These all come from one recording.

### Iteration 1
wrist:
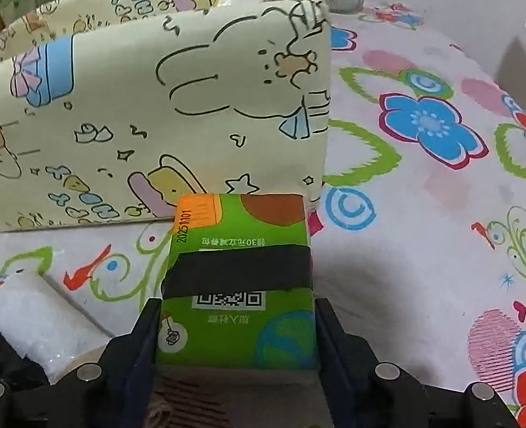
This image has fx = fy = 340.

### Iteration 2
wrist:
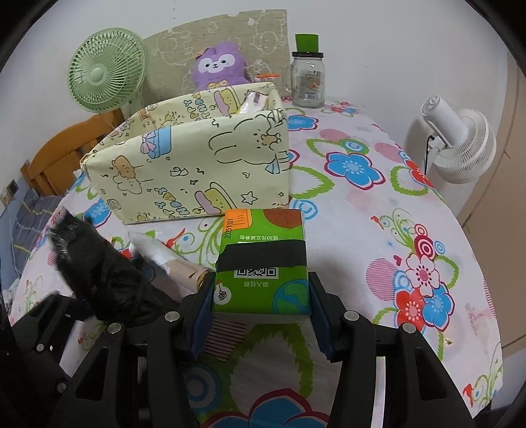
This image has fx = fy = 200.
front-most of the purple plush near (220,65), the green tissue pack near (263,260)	the green tissue pack
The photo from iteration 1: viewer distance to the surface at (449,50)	30.0 cm
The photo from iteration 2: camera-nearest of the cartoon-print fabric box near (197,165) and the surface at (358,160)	the cartoon-print fabric box near (197,165)
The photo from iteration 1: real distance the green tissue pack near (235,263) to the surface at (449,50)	35.0 cm
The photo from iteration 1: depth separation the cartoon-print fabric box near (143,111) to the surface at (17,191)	2.3 cm
